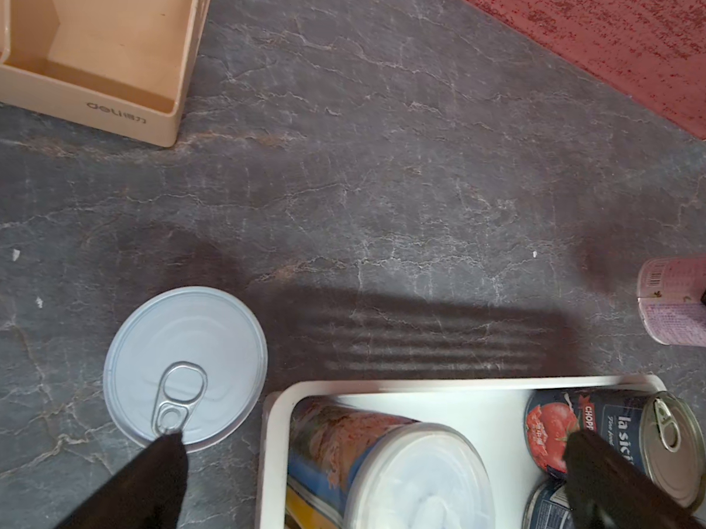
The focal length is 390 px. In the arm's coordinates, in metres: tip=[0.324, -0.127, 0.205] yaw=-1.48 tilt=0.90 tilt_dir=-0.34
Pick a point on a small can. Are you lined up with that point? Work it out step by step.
Small can: pixel (646, 424)
Going straight down, the gripper lands at: (265, 411)
Error right in the picture ≈ 0.261 m
Error up in the picture ≈ -0.018 m
Picture right, in the arm's axes = (cos(yaw), sin(yaw)) = (cos(-1.48), sin(-1.48)) = (0.091, -0.996)
Picture up, in the arm's axes = (-sin(yaw), cos(yaw)) = (0.996, 0.091)
Move = error right * picture right + error up * picture up = 0.261 * (0.091, -0.996) + (-0.018) * (0.996, 0.091) = (0.006, -0.262) m
New position = tip + move = (0.324, -0.127) + (0.006, -0.262) = (0.330, -0.389) m
Distance to move = sqrt(0.006^2 + (-0.262)^2) = 0.262 m
Lined up (within 0.02 m)? 0.262 >= 0.02, so no
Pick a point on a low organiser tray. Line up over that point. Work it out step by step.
Low organiser tray: pixel (479, 407)
Going straight down, the gripper lands at: (265, 411)
Error right in the picture ≈ 0.202 m
Error up in the picture ≈ -0.011 m
Picture right, in the arm's axes = (cos(yaw), sin(yaw)) = (cos(-1.48), sin(-1.48)) = (0.091, -0.996)
Picture up, in the arm's axes = (-sin(yaw), cos(yaw)) = (0.996, 0.091)
Move = error right * picture right + error up * picture up = 0.202 * (0.091, -0.996) + (-0.011) * (0.996, 0.091) = (0.007, -0.202) m
New position = tip + move = (0.324, -0.127) + (0.007, -0.202) = (0.331, -0.329) m
Distance to move = sqrt(0.007^2 + (-0.202)^2) = 0.202 m
Lined up to begin with (within 0.02 m)? 0.202 >= 0.02, so no
